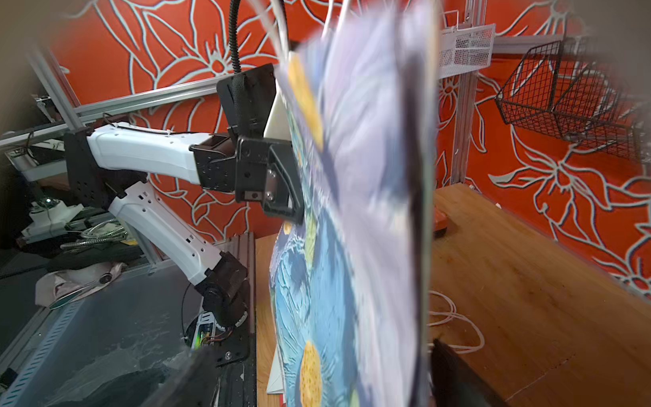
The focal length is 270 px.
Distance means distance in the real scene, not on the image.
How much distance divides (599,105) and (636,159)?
10.1cm

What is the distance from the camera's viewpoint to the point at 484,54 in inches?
24.78

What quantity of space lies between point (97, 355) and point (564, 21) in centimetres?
110.3

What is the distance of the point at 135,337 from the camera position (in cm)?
56.8

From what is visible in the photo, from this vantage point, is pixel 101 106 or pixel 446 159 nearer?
pixel 101 106

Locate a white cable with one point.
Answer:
[482,339]

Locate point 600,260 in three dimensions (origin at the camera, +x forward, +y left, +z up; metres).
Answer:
(0.527, -0.537, -0.104)

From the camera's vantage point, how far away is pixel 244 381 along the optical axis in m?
0.45

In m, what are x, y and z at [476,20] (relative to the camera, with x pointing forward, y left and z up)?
(0.667, -0.372, 0.419)

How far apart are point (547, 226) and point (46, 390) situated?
1077mm

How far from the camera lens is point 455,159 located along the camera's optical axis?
0.80 meters

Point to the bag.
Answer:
[346, 263]

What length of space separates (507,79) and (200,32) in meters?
0.71

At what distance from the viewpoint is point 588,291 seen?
51.0cm

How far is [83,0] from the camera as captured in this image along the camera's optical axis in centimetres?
53.2

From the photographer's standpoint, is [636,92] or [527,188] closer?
[636,92]

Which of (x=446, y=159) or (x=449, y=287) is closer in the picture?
(x=449, y=287)

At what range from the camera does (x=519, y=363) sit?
427 mm

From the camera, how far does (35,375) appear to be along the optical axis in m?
0.54
